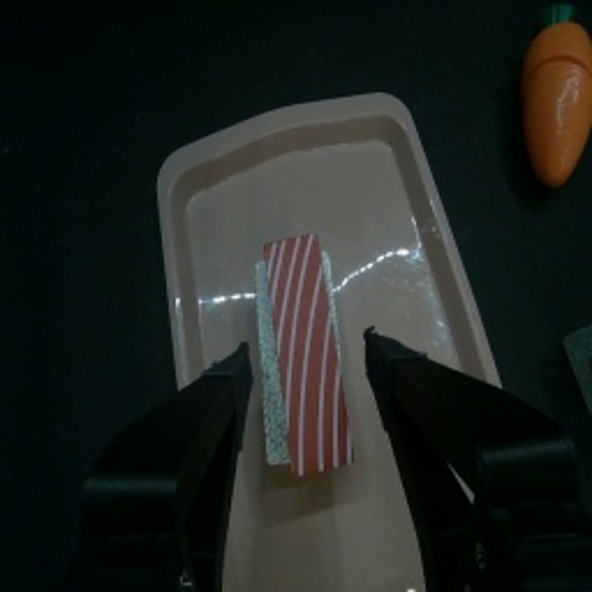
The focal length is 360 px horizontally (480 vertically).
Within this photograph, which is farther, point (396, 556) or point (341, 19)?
point (341, 19)

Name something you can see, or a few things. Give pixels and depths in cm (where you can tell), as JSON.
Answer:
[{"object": "toy carrot", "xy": [558, 93], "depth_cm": 21.6}, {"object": "salmon sushi", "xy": [301, 348]}, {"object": "pink tray", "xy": [209, 186], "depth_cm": 21.6}]

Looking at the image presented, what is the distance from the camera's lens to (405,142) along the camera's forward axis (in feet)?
0.701

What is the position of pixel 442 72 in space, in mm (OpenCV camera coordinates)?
(97, -113, 240)

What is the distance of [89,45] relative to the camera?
0.248m

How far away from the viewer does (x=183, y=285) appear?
0.639 feet

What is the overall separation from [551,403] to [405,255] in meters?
0.094

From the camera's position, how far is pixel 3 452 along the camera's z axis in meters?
0.181

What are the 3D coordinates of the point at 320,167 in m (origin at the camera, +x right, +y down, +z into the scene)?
(0.014, -0.059, 0.219)

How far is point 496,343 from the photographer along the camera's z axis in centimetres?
19.3

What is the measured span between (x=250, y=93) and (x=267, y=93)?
1.1cm

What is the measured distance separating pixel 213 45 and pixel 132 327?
15.4cm

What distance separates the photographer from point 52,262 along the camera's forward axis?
8.12 inches

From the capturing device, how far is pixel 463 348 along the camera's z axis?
18.6 cm

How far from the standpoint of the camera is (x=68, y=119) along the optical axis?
0.232 metres

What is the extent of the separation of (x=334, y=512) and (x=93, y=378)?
134 mm

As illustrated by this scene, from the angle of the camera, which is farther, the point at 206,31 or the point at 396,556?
the point at 206,31
